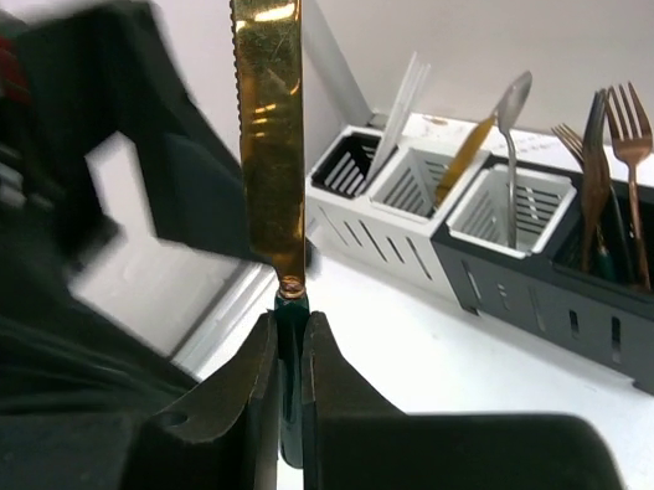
From the camera, how far is pixel (370, 355) in meters?
Answer:
0.540 meters or so.
Ranking pixel (573, 355) and pixel (202, 284) by distance from the camera, which comes out farther?
Answer:
That's pixel (202, 284).
So how far is pixel (423, 210) from pixel (256, 347) in meters?
Answer:
Straight line: 0.480 meters.
How far does pixel (423, 210) lie from the point of view of this shot in meters?
Answer:
Estimated at 0.569 meters.
Give me the depth of pixel (21, 30). Answer in meters.
Answer:
0.144 meters, roughly.
What distance separates pixel (518, 31) from the camera in meters?
Answer:
0.527 meters, roughly.
